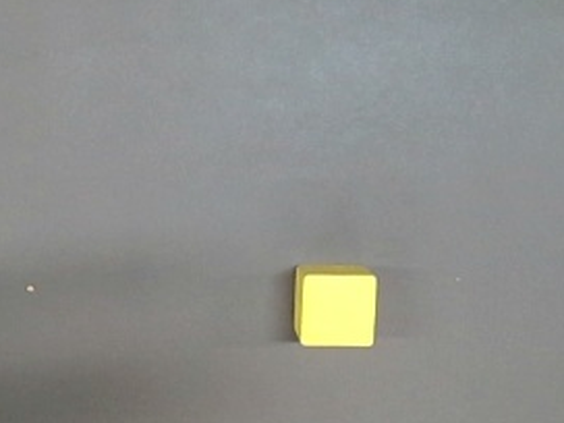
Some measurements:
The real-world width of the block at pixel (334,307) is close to 5.6 cm.
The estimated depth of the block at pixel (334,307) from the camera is 54.9 cm.
